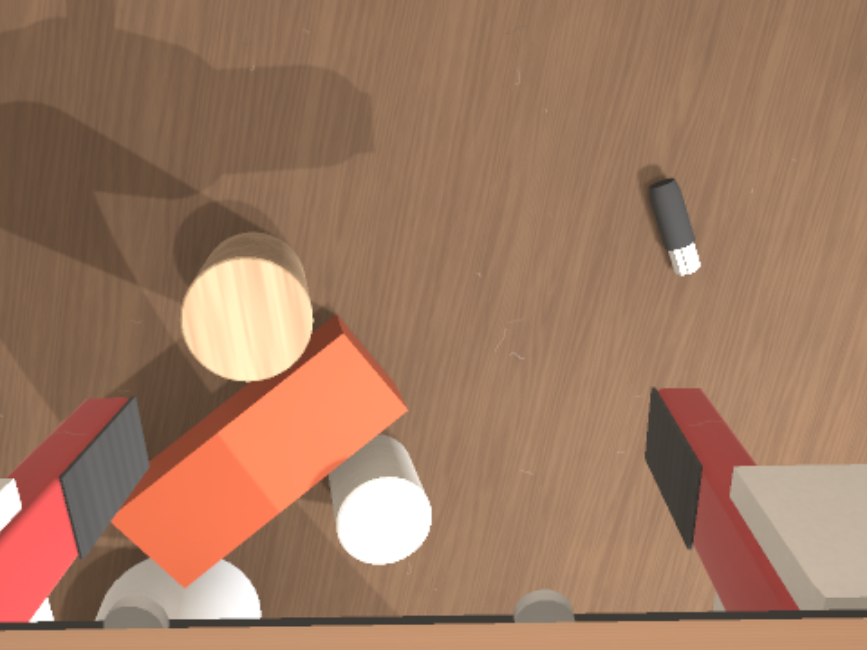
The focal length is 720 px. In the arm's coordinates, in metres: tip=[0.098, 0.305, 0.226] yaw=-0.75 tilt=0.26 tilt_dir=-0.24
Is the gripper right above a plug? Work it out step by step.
Plug: pixel (674, 224)
Spot straight below the gripper: (318, 243)
Error right in the picture ≈ 0.179 m
Error up in the picture ≈ 0.003 m
Picture right, in the arm's axes = (cos(yaw), sin(yaw)) = (cos(-0.75), sin(-0.75)) = (0.732, -0.682)
Picture up, in the arm's axes = (-sin(yaw), cos(yaw)) = (0.682, 0.732)
Move = error right × picture right + error up × picture up = 0.179 × (0.732, -0.682) + 0.003 × (0.682, 0.732) = (0.133, -0.120) m
New position = tip + move = (0.098, 0.305) + (0.133, -0.120) = (0.231, 0.185) m
Length of the move = √(0.133² + (-0.120)²) = 0.179 m
Lined up (within 0.02 m)? 0.179 ≥ 0.02, so no
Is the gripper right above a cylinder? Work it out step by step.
Cylinder: pixel (248, 309)
Spot straight below the gripper: (318, 243)
Error right in the picture ≈ -0.029 m
Error up in the picture ≈ -0.012 m
Picture right, in the arm's axes = (cos(yaw), sin(yaw)) = (cos(-0.75), sin(-0.75)) = (0.732, -0.682)
Picture up, in the arm's axes = (-sin(yaw), cos(yaw)) = (0.682, 0.732)
Move = error right × picture right + error up × picture up = -0.029 × (0.732, -0.682) + (-0.012) × (0.682, 0.732) = (-0.029, 0.011) m
New position = tip + move = (0.098, 0.305) + (-0.029, 0.011) = (0.069, 0.316) m
Length of the move = √((-0.029)² + 0.011²) = 0.031 m
Lined up (within 0.02 m)? 0.031 ≥ 0.02, so no
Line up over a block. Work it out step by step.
Block: pixel (259, 454)
Spot straight below the gripper: (318, 243)
Error right in the picture ≈ -0.034 m
Error up in the picture ≈ -0.087 m
Picture right, in the arm's axes = (cos(yaw), sin(yaw)) = (cos(-0.75), sin(-0.75)) = (0.732, -0.682)
Picture up, in the arm's axes = (-sin(yaw), cos(yaw)) = (0.682, 0.732)
Move = error right × picture right + error up × picture up = -0.034 × (0.732, -0.682) + (-0.087) × (0.682, 0.732) = (-0.084, -0.040) m
New position = tip + move = (0.098, 0.305) + (-0.084, -0.040) = (0.014, 0.265) m
Length of the move = √((-0.084)² + (-0.040)²) = 0.093 m
Lined up before moving (within 0.02 m)? 0.093 ≥ 0.02, so no
